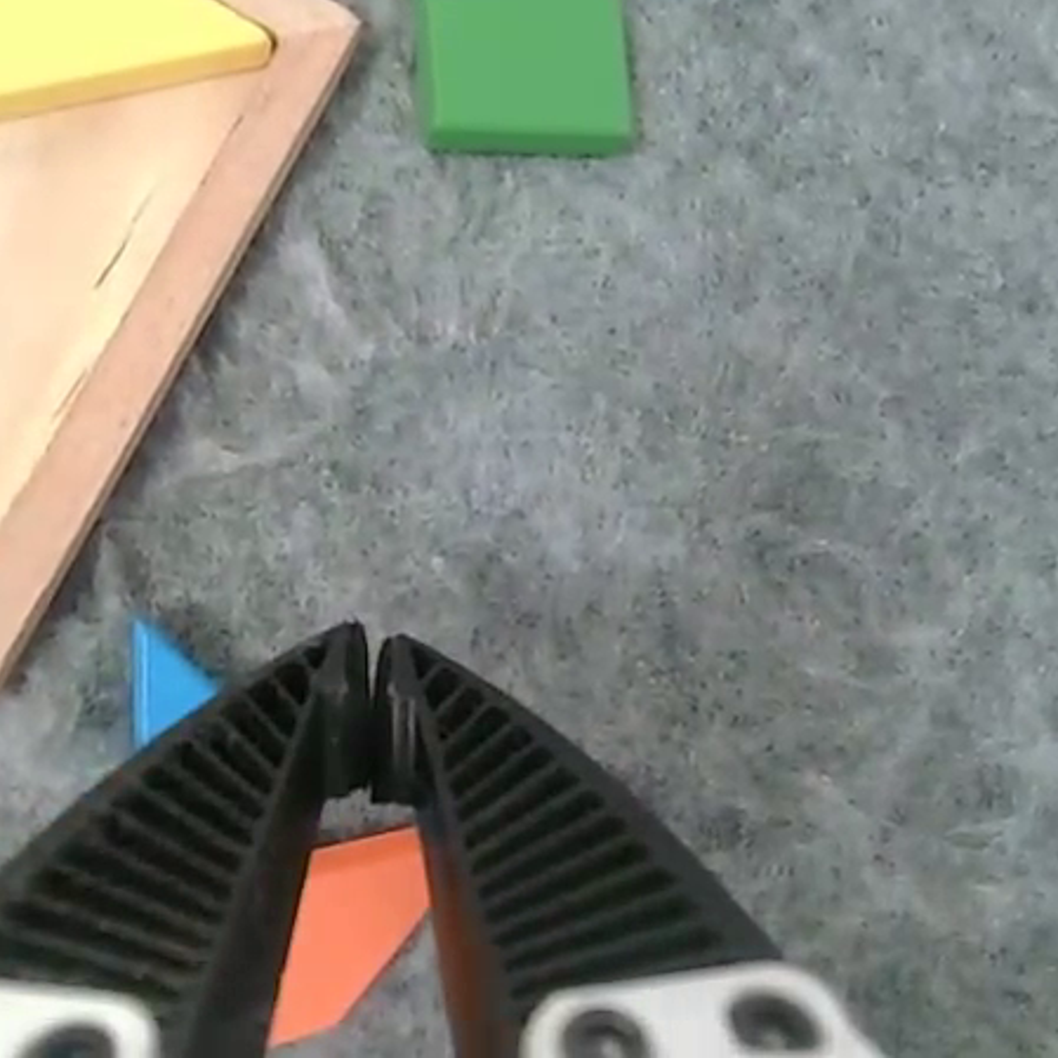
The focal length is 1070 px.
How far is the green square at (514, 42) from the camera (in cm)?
18.5
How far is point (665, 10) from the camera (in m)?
0.20
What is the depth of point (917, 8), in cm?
20.7
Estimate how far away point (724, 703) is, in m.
0.18
